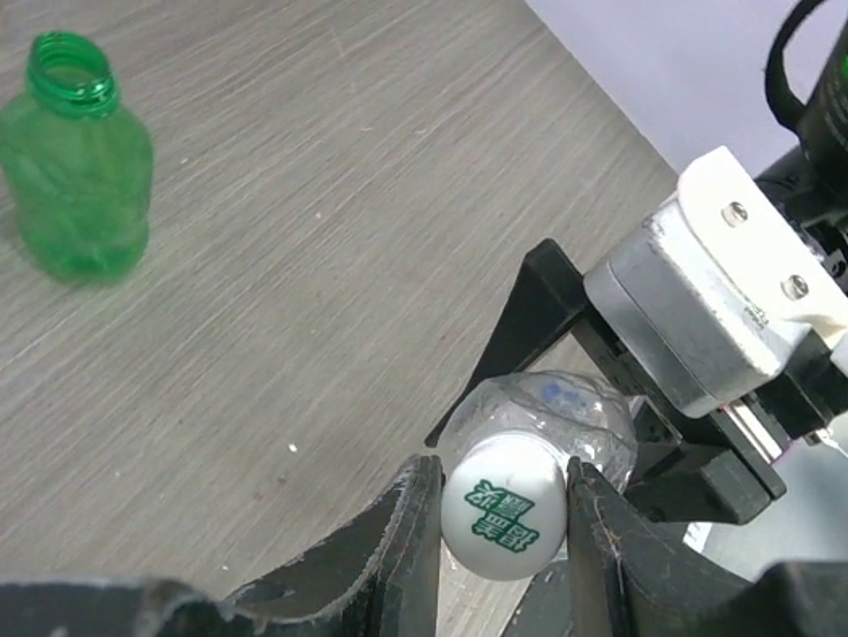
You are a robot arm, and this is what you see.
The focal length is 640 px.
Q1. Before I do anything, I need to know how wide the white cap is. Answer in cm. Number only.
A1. 2.1

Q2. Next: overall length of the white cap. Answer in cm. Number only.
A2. 3.1

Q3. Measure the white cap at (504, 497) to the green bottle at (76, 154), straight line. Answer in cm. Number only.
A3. 26.7

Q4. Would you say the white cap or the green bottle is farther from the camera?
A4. green bottle

